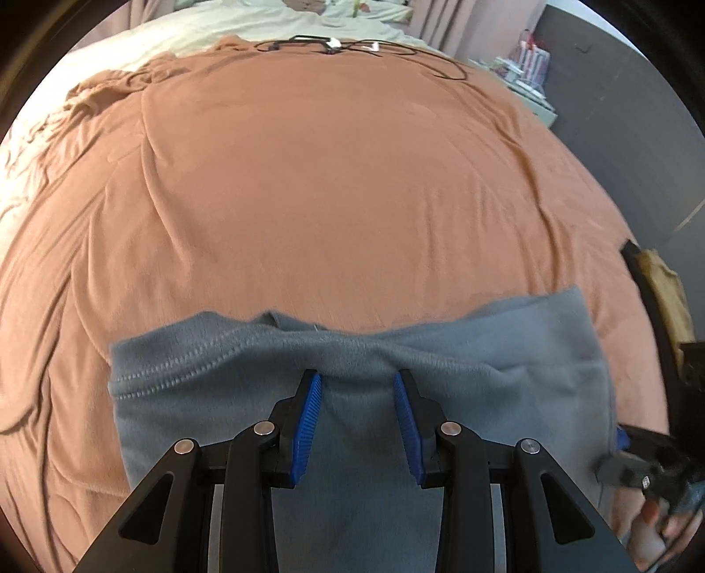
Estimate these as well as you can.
Query: How far is the spot at <491, 152> from me, looking through this camera, in metres?
Result: 0.262m.
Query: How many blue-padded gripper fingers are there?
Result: There are two gripper fingers with blue pads.
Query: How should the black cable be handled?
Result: Lift it gently without pulling hard or bending it sharply.
Query: If I'm looking through this camera, how far away is the spot at <348, 90>, in metres?
Result: 0.256m.
Query: From the camera, how far is the rust-brown blanket near <317, 185>, in metres?
Result: 0.173m.
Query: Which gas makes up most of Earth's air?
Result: Nitrogen
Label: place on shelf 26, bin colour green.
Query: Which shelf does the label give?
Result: The label gives shelf 26.
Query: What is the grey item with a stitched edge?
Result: It is a piece of soft grey fabric, possibly a garment.
